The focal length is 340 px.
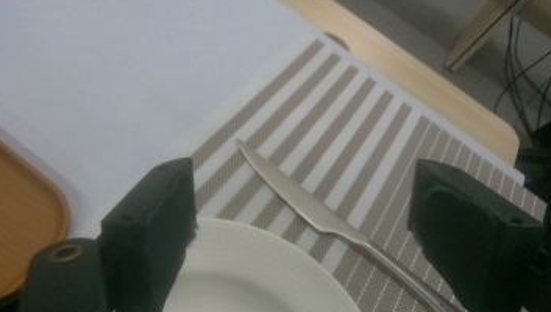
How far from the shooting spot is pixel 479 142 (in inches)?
15.16

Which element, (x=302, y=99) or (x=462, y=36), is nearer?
(x=302, y=99)

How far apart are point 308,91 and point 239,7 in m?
0.125

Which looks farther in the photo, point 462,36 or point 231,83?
point 462,36

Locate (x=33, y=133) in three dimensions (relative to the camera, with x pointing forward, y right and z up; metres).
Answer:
(0.236, -0.171, 0.016)

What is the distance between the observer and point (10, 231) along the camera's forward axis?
20.0 cm

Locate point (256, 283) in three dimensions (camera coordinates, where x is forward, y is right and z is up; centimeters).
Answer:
(20.9, -1.2, -7.9)

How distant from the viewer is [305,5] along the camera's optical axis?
40.9cm

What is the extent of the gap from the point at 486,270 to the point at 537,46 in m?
2.060

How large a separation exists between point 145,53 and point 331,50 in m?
0.195

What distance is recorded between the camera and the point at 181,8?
33.9 centimetres

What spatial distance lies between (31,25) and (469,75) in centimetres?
185.4

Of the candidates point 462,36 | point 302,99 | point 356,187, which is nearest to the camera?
point 356,187

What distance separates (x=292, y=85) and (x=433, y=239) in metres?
0.264

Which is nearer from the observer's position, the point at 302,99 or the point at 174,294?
the point at 174,294

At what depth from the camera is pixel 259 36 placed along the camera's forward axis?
35.3 centimetres

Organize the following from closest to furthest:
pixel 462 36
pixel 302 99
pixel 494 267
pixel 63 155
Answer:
pixel 494 267 → pixel 63 155 → pixel 302 99 → pixel 462 36

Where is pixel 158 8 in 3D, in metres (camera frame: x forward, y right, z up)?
(0.330, -0.115, 0.145)

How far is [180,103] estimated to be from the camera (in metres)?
0.284

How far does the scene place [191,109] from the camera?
0.931ft

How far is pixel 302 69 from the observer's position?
347 millimetres

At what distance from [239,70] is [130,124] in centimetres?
11.4

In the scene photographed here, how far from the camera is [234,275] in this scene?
0.209m
